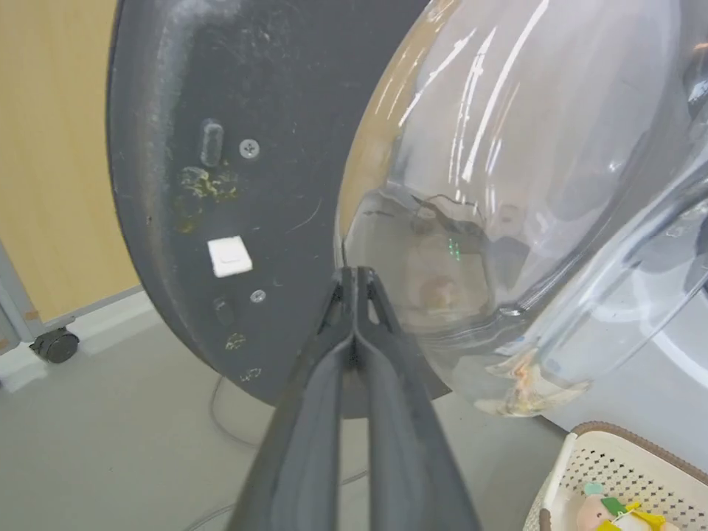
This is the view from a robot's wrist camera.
The spot at pixel <149, 410> and the spot at pixel <139, 505>: which one is nearer to the camera?

The spot at pixel <139, 505>, it seems.

Can you see whether the spot at pixel <95, 347> or the spot at pixel <487, 447> is farther from the camera?

That's the spot at pixel <95, 347>.

Estimate the distance from the camera to the spot at pixel <661, 375>.

It's 45.6cm away.

please estimate depth for the spot at pixel <515, 463>

Depth: 58.3cm.

Estimate the distance from the camera to the spot at pixel <198, 425>.

The camera is 60.9cm from the spot at pixel <198, 425>.

Measure the straight-line distance from the spot at pixel <661, 375> to the spot at pixel <515, 463>.

Straight line: 26.1cm.

Let me check the distance from the spot at pixel <487, 447> to the spot at pixel <198, 425>.

They're about 48.3cm apart.

